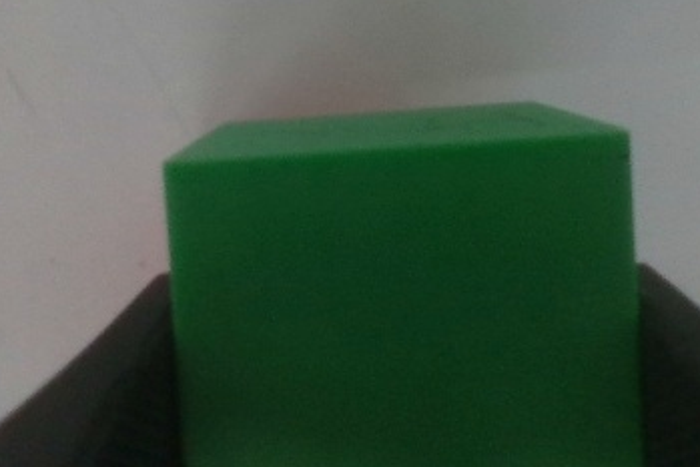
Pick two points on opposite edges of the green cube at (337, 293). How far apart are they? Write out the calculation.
Real size ≈ 5.3 cm
Edges: (173, 299), (634, 283)
Size in the image = √((634 - 173)² + (299 - 283)²) = 461 px
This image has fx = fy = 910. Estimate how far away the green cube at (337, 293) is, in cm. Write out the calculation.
Distance = focal length × real size / size in the image = 910 × 5.3 / 461 = 10.5 cm
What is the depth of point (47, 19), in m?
0.199
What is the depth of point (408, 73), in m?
0.212
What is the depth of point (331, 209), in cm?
10.9
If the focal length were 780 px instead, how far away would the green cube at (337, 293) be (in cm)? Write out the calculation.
Distance = focal length × real size / size in the image = 780 × 5.3 / 461 = 9.0 cm
